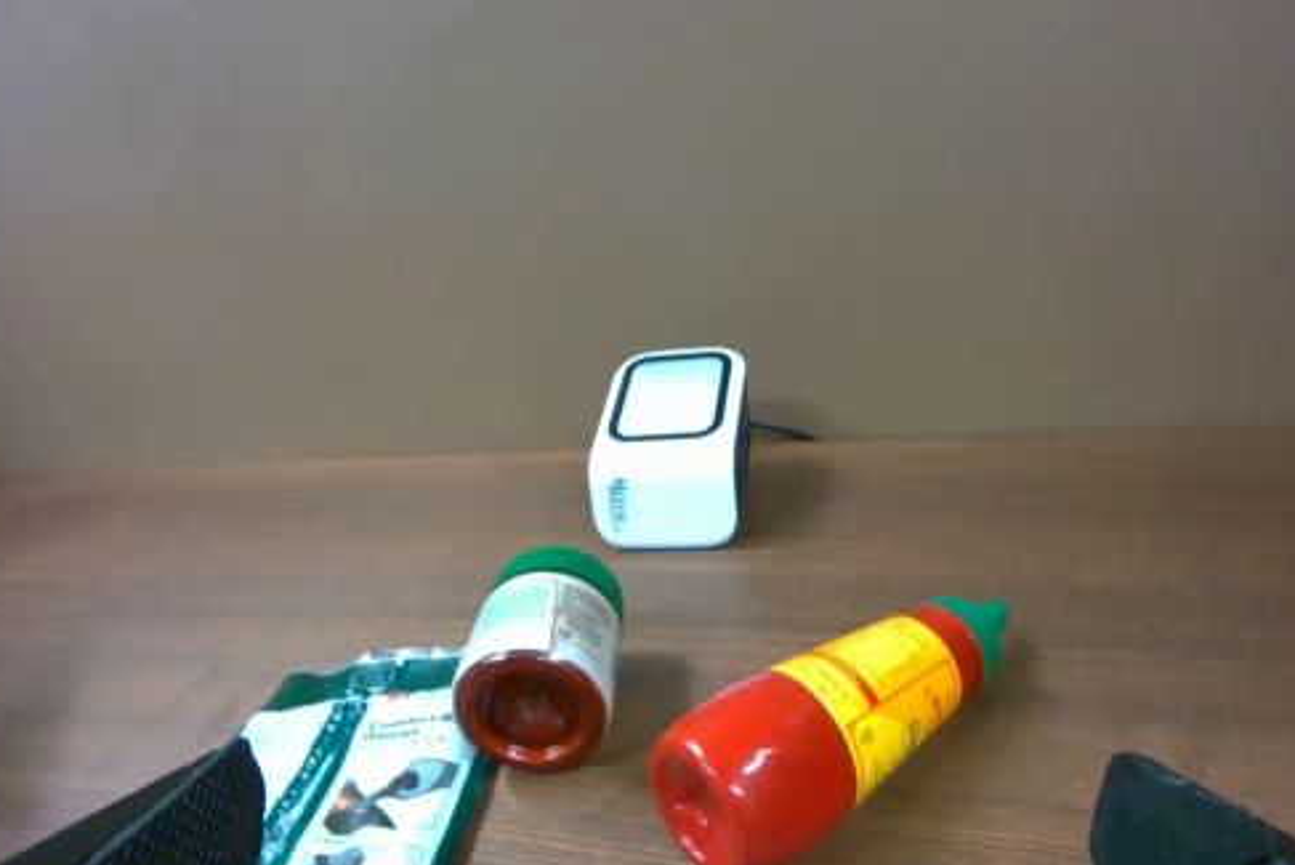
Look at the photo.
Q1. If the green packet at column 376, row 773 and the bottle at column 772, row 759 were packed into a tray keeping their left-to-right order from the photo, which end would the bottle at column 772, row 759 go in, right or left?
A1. Right

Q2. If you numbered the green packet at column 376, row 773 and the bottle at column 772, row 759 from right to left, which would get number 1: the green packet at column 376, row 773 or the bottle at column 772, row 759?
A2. The bottle

